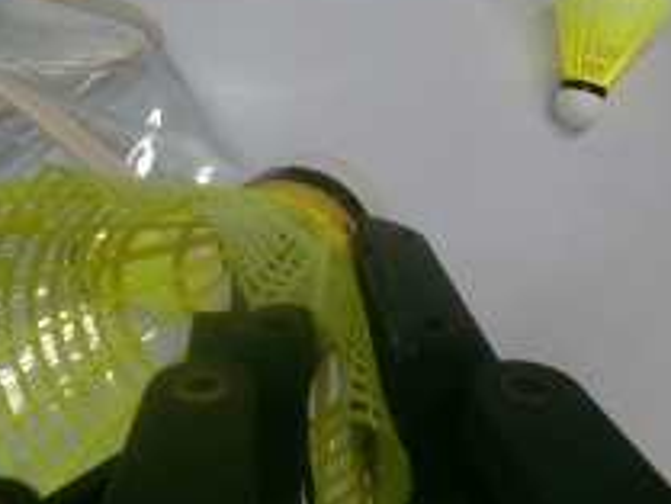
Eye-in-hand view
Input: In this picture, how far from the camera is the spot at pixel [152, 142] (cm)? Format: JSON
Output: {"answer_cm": 35.5}
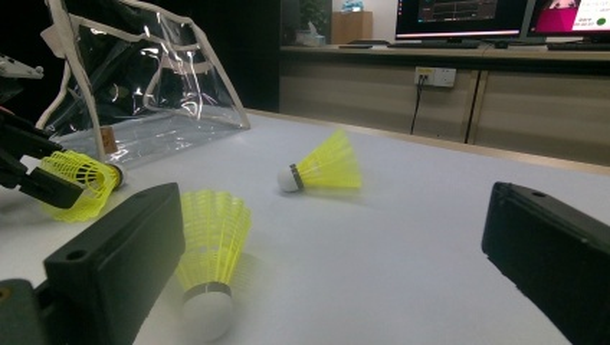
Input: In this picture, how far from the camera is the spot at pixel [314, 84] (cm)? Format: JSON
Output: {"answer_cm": 142.5}
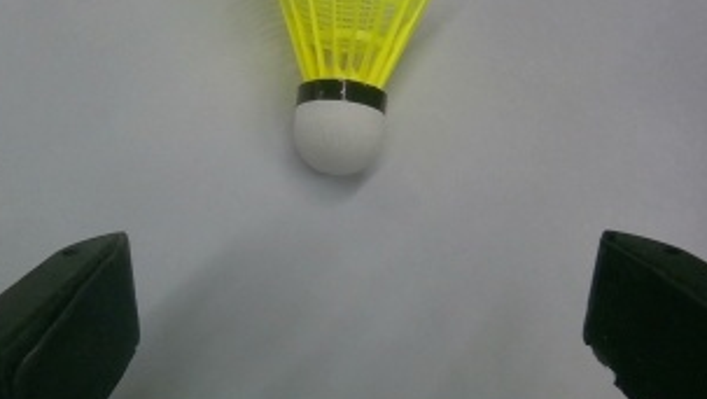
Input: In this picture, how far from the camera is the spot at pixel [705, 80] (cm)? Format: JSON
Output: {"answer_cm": 24.8}
